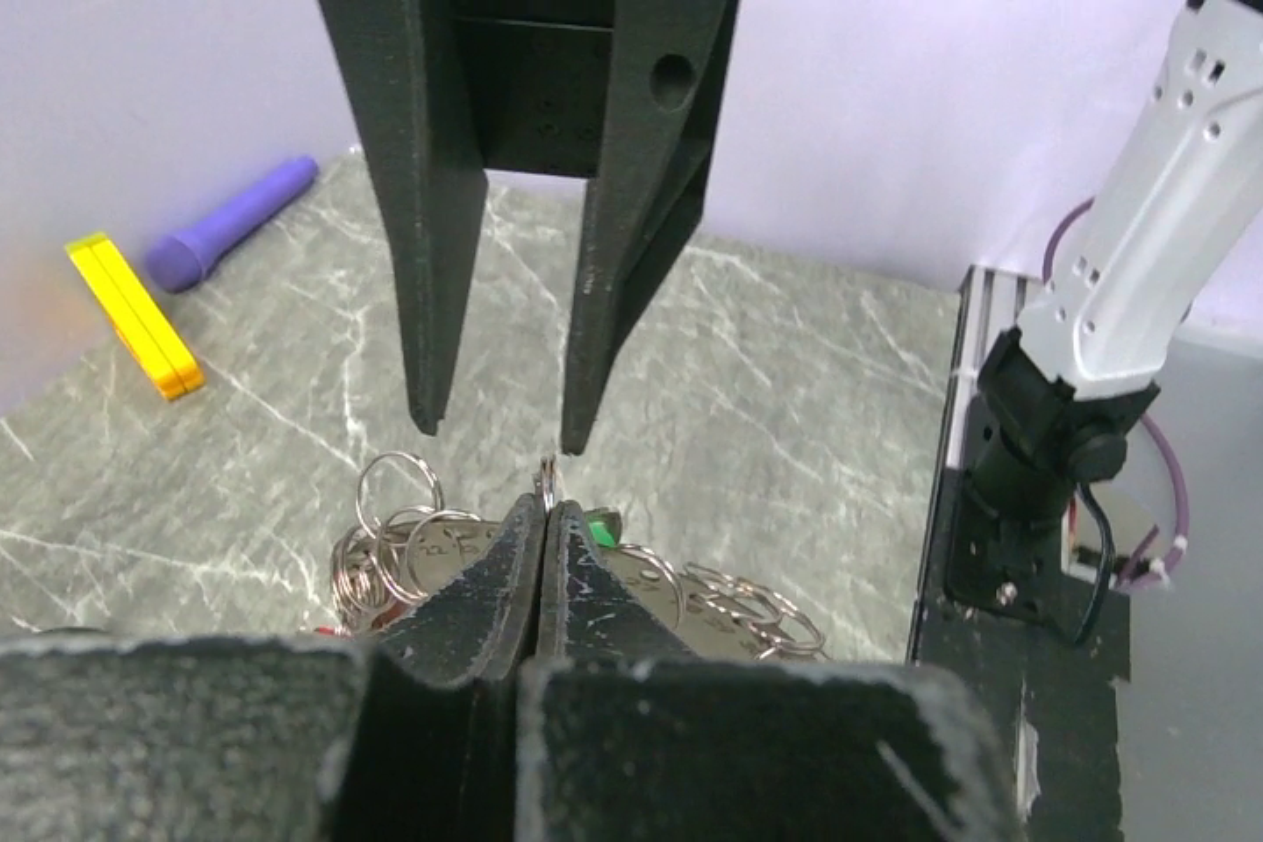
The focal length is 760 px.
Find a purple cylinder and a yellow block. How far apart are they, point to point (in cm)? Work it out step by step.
Purple cylinder: at (185, 255), depth ≈ 69.8 cm
Yellow block: at (155, 342), depth ≈ 60.2 cm
Offset across the image ≈ 9.6 cm
Depth offset = 69.8 − 60.2 = 9.6 cm
Distance = √(offset across the image² + depth offset²) = √(9.6² + 9.6²) = 13.6 cm
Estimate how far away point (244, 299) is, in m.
0.713
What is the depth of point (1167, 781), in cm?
42.1
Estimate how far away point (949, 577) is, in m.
0.501
